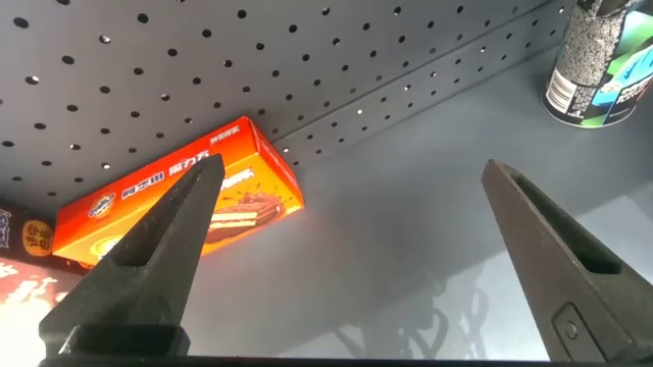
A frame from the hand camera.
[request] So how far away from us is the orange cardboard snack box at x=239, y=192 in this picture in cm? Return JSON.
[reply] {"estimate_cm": 27.0}
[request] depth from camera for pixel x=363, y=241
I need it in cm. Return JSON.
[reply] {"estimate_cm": 29.1}
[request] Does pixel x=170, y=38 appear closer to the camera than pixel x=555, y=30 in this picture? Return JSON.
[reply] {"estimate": true}
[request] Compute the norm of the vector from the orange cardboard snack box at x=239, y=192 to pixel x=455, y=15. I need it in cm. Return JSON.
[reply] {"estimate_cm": 22.2}
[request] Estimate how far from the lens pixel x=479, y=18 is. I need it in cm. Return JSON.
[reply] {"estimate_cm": 27.3}
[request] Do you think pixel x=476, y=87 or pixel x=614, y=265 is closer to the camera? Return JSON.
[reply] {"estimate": "pixel x=614, y=265"}
